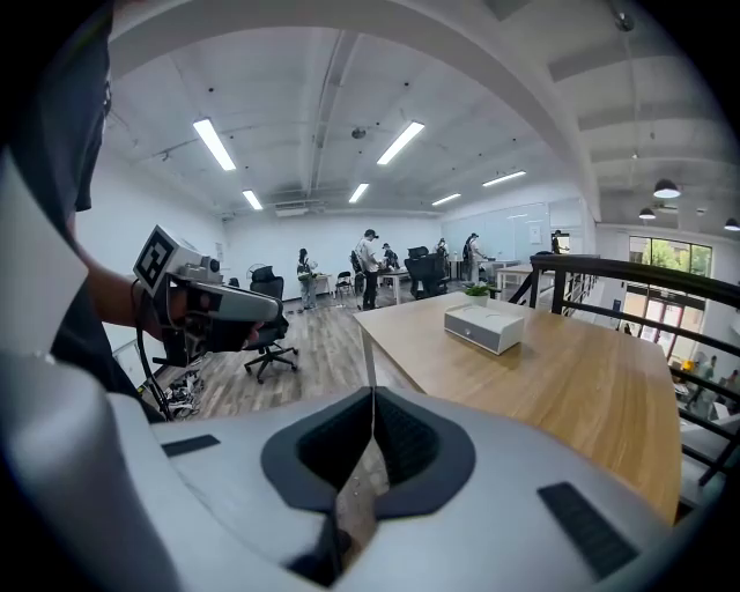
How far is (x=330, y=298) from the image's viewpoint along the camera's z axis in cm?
506.8

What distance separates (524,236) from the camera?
12.329 feet

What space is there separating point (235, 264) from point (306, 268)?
247.6 cm

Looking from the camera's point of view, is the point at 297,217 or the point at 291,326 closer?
the point at 291,326

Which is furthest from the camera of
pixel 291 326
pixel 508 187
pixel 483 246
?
pixel 483 246

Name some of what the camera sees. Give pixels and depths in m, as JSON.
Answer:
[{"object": "box", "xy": [483, 326], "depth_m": 0.468}]

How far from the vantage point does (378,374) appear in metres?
1.61

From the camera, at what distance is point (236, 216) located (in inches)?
171.19

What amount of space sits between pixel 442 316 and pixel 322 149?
12.763 ft

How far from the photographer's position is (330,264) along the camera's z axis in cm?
530.2

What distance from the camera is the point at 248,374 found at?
1.68 m

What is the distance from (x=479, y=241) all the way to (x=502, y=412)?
621.3 cm

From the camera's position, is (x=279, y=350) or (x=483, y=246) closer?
(x=279, y=350)

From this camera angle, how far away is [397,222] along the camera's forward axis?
227.24 inches

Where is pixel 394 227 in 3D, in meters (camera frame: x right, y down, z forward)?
(0.770, -2.446, 5.762)

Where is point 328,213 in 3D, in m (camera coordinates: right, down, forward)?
(-1.392, -2.706, 5.177)

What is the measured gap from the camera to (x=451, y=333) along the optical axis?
604 mm

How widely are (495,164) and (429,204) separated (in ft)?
9.20
